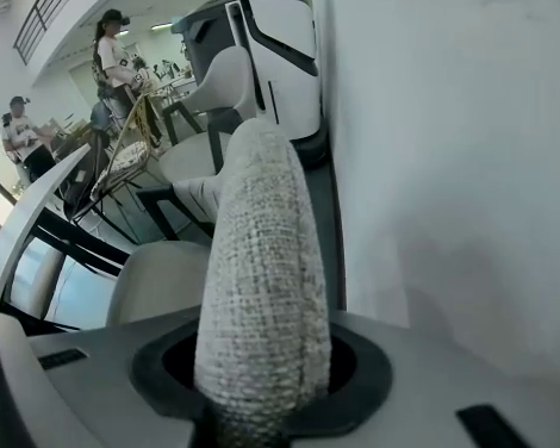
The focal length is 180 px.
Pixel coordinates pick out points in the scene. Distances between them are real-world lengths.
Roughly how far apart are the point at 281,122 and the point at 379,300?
0.95 metres

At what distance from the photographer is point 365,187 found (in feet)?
1.69

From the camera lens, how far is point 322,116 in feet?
3.55

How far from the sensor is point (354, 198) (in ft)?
2.10

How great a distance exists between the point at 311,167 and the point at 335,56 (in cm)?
67.9

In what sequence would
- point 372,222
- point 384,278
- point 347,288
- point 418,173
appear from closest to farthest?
point 418,173
point 384,278
point 372,222
point 347,288

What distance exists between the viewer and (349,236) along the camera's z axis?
70.7 cm

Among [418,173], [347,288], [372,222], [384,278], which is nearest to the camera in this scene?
[418,173]

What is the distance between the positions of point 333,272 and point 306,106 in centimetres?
88.6

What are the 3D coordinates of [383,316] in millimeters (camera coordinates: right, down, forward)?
(228, 204, 350)

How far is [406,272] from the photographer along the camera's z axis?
0.910ft

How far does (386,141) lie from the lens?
1.130 ft

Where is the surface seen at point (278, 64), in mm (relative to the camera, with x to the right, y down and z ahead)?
(6, -761, 683)

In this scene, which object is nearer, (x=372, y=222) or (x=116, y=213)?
(x=372, y=222)

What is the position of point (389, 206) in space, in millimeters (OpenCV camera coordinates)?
(235, -35, 358)

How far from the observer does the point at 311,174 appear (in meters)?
1.18

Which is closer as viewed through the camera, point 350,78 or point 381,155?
point 381,155

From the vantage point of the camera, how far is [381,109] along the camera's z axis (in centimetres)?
34.0

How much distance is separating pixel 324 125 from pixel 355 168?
673 millimetres

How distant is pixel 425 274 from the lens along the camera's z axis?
0.22 m

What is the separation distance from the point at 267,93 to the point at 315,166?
57.4cm

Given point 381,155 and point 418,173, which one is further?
point 381,155

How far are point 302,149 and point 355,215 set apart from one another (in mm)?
626
